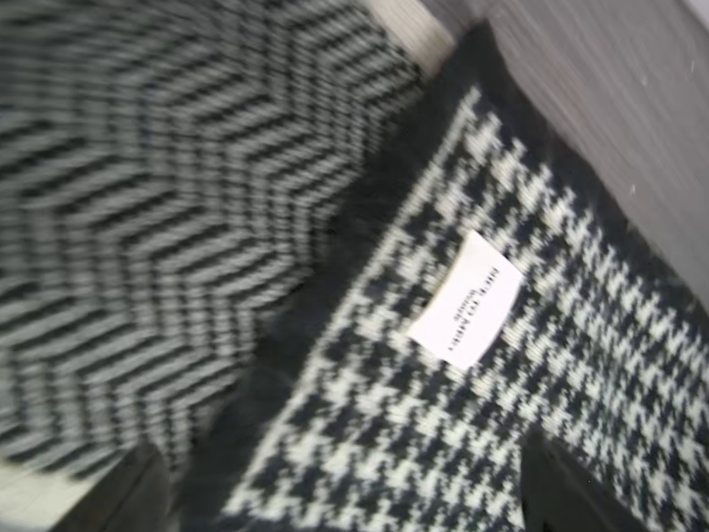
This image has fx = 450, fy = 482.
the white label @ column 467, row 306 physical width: 4.9 cm.
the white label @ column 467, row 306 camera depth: 19.2 cm.
